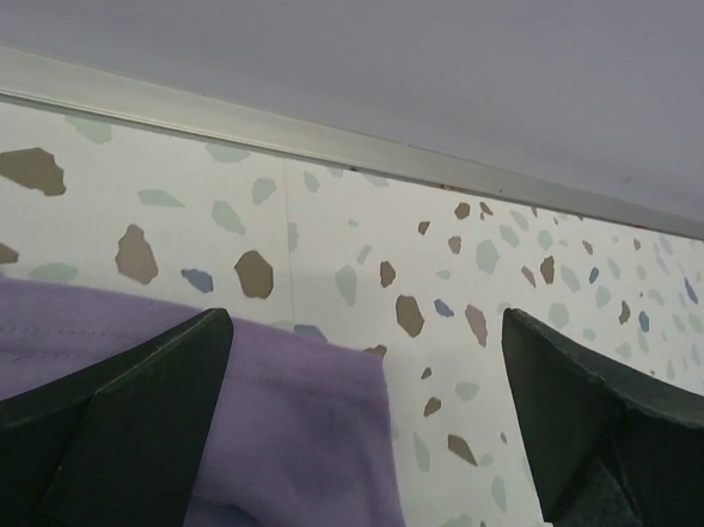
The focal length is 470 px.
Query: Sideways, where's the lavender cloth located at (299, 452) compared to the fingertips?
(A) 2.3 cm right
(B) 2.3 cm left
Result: (B) 2.3 cm left
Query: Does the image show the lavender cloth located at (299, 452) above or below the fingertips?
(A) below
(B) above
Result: (A) below
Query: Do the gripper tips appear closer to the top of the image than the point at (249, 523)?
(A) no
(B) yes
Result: (B) yes
